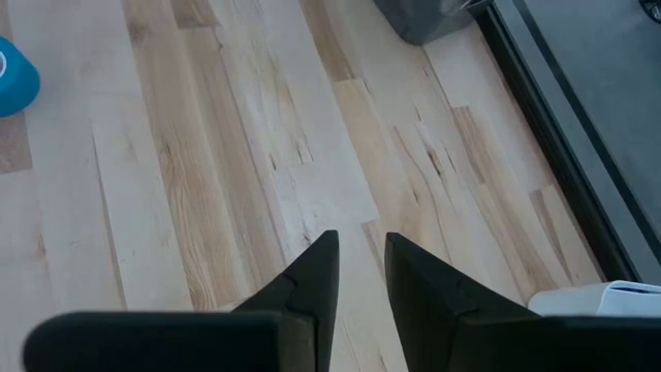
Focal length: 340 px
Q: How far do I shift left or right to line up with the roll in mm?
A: 252 millimetres left.
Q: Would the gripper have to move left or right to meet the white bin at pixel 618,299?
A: Right.
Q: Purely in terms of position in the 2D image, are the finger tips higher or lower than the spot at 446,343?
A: Higher.
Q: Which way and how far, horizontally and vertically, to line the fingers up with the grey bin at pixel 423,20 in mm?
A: 88 millimetres right / 96 millimetres up.
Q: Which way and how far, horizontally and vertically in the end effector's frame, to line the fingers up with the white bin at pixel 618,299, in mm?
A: 240 millimetres right / 139 millimetres down.
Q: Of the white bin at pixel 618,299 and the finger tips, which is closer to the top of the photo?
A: The finger tips.
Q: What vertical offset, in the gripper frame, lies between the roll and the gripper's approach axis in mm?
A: 45 millimetres up.
